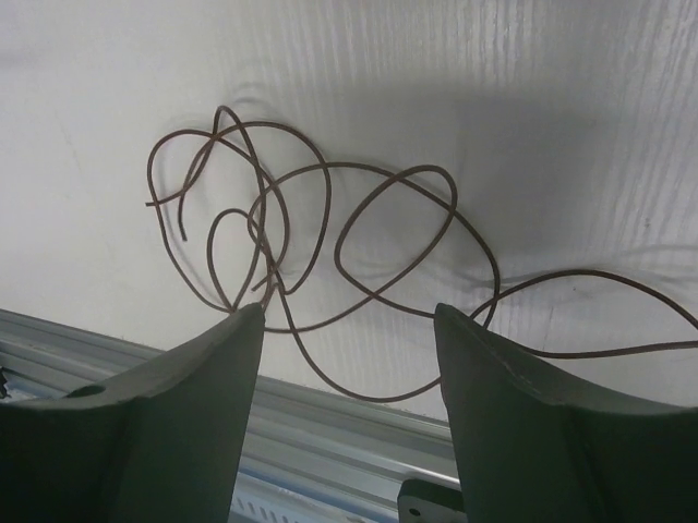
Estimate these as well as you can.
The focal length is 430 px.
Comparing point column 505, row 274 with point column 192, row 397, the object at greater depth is point column 505, row 274.
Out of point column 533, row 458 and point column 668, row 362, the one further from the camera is point column 668, row 362.
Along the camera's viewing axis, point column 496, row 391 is 9 centimeters out.
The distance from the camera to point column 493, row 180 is 14 centimeters.
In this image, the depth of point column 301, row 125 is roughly 16 centimeters.
